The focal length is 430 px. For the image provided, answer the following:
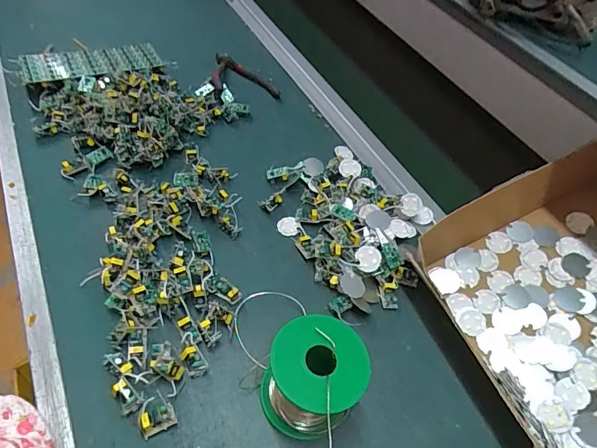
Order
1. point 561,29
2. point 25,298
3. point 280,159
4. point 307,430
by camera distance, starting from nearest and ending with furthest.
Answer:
point 307,430 → point 25,298 → point 280,159 → point 561,29

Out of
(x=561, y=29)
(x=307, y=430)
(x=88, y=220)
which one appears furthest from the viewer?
(x=561, y=29)

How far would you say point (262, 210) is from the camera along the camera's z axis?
466 millimetres

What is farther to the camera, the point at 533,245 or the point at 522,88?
the point at 522,88

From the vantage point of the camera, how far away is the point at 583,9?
81.6 centimetres

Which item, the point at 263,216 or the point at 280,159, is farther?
the point at 280,159

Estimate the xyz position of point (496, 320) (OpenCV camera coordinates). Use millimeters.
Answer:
(185, 91, 406)

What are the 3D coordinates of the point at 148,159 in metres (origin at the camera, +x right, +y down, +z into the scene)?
(-0.167, -0.071, 0.475)

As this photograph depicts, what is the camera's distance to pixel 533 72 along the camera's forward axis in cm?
93.2

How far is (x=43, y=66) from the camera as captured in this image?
546 mm

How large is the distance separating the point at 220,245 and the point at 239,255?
0.021m

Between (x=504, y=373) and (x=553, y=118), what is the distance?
0.792m

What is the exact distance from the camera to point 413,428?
34.4 centimetres

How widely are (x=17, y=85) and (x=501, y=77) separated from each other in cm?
92.4

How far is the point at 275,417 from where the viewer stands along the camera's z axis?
33.5 centimetres

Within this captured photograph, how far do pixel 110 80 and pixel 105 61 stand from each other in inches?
3.12

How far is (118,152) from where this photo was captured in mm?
466

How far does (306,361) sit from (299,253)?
15.6cm

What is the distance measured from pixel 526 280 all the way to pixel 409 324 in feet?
0.403

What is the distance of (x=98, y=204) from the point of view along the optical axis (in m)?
0.438

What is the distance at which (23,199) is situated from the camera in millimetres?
429

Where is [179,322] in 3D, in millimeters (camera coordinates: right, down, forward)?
(-101, 84, 363)

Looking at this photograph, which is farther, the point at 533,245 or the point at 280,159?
the point at 280,159
